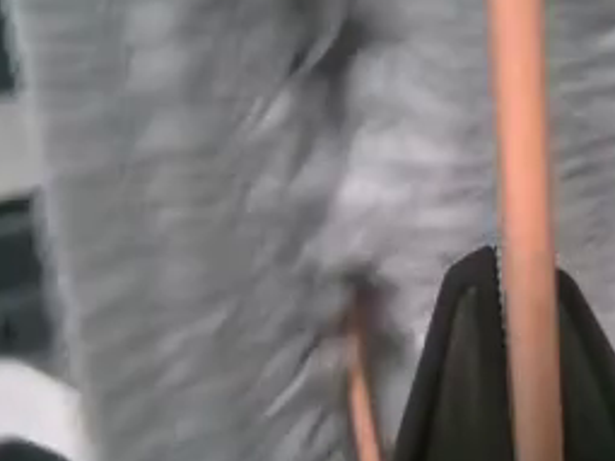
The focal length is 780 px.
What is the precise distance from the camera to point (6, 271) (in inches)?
13.90

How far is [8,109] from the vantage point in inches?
14.29

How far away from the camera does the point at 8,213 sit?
350 millimetres

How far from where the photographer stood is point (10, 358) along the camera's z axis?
0.340 metres
